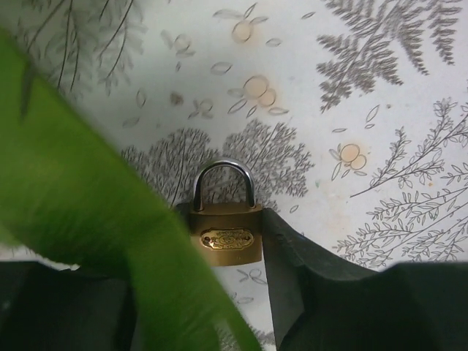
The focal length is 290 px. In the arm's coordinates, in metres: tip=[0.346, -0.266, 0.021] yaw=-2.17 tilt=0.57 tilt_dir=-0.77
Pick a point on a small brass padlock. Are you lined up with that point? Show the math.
Small brass padlock: pixel (227, 229)
Going straight down, the gripper lands at: (225, 212)
Gap right in the image ≈ -0.001 m
Gap up in the image ≈ -0.003 m
Image right, in the arm's axes = (cos(yaw), sin(yaw)) = (cos(-2.17), sin(-2.17)) = (-0.564, -0.826)
Image up, in the arm's axes = (-sin(yaw), cos(yaw)) = (0.826, -0.564)
Move = gap right * image right + gap up * image up = -0.001 * (-0.564, -0.826) + (-0.003) * (0.826, -0.564) = (-0.002, 0.003) m
Target = tip + move = (0.346, -0.266) + (-0.002, 0.003) = (0.344, -0.263) m
Distance to move = sqrt((-0.002)^2 + 0.003^2) = 0.004 m
Lined up (within 0.02 m)? 0.004 < 0.02, so yes
